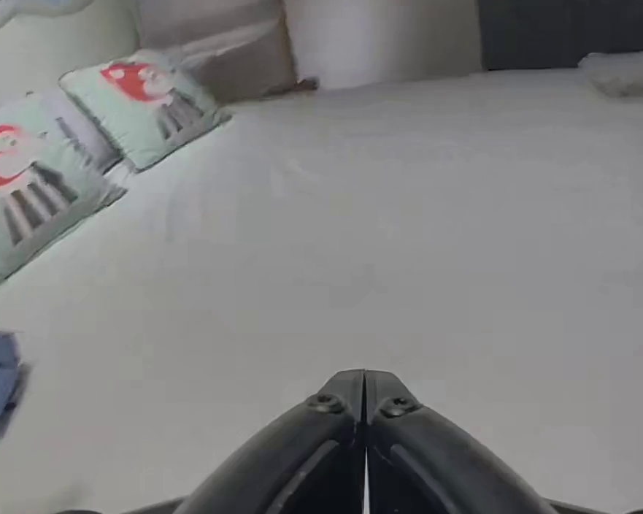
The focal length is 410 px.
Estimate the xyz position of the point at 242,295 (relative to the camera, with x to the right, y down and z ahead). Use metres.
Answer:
(-0.095, 0.047, 0.499)

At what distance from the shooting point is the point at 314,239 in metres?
0.565

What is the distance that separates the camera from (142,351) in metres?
0.452

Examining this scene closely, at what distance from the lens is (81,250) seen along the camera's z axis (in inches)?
28.49

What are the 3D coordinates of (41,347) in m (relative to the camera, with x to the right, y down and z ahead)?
(-0.392, 0.137, 0.497)

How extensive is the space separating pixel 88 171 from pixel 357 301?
76.0cm

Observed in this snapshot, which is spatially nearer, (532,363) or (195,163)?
(532,363)

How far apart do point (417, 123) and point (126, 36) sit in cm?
131.7

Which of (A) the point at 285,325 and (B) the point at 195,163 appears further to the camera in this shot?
(B) the point at 195,163

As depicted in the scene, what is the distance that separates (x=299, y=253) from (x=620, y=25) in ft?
9.083

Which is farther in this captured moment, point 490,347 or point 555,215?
point 555,215

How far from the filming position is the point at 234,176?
84.9 cm

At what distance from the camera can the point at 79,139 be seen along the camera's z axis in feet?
3.521

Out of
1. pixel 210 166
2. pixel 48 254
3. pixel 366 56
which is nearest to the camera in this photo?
pixel 48 254

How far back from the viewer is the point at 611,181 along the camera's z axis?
0.493 metres

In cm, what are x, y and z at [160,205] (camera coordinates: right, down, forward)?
(-32.9, -9.6, 80.9)

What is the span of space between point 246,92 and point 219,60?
0.286 metres

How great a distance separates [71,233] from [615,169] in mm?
1037

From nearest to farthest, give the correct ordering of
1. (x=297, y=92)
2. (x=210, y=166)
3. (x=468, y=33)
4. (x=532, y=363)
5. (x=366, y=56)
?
(x=532, y=363), (x=210, y=166), (x=297, y=92), (x=468, y=33), (x=366, y=56)

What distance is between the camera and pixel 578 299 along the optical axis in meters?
0.352

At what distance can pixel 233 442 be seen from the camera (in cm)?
33.1

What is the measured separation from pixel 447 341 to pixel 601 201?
0.313 metres

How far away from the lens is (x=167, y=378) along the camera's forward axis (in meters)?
0.409
